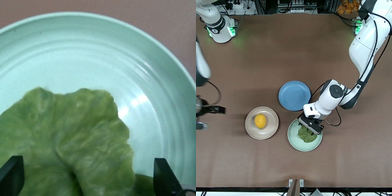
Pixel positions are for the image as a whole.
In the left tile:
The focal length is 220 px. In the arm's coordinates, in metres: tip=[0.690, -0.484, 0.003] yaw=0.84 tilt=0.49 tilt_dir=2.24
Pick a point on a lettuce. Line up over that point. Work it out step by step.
Lettuce: at (60, 162)
Spot straight below the gripper: (89, 168)
Offset right in the image ≈ -0.020 m
Offset up in the image ≈ 0.004 m
Image right, in the arm's axes = (cos(yaw), sin(yaw)) = (cos(0.84), sin(0.84)) = (0.667, 0.745)
Image up, in the arm's axes = (-sin(yaw), cos(yaw)) = (-0.745, 0.667)
Move = offset right × image right + offset up × image up = -0.020 × (0.667, 0.745) + 0.004 × (-0.745, 0.667) = (-0.016, -0.012) m
New position = tip + move = (0.690, -0.484) + (-0.016, -0.012) = (0.674, -0.496) m
Distance to move = √((-0.016)² + (-0.012)²) = 0.02000 m
Lined up before the move (within 0.02 m)? 0.02000 ≥ 0.02, so no
